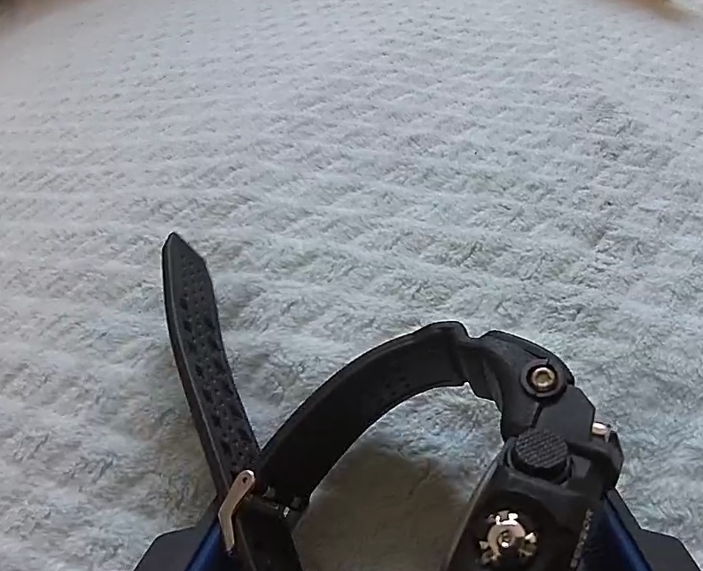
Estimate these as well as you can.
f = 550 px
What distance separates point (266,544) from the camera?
9.1 cm from the camera.
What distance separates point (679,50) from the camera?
28.7 cm from the camera.
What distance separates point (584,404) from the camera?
8.0 cm from the camera.
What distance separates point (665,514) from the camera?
9.9 cm from the camera.
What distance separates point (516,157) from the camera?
19.5 cm from the camera.
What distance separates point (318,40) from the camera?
29.1 cm from the camera.
